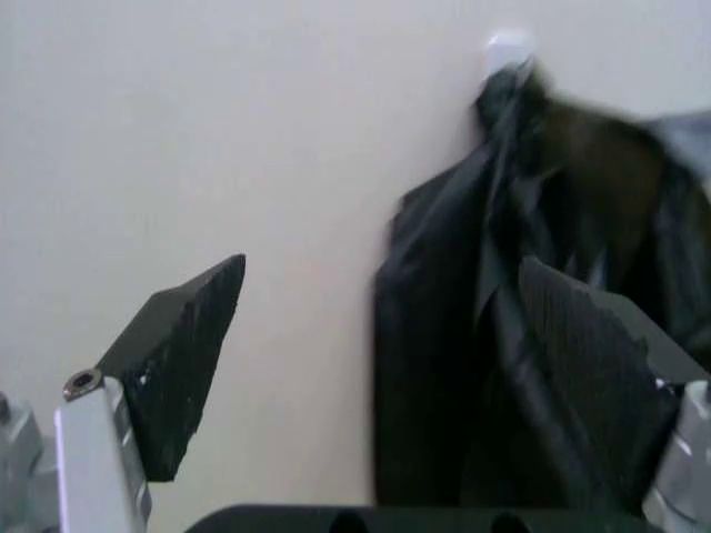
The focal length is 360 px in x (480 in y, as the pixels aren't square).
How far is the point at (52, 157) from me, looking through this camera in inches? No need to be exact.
14 inches
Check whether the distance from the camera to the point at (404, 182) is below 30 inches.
yes
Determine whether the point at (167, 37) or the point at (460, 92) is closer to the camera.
the point at (167, 37)
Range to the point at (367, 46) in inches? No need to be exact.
15 inches
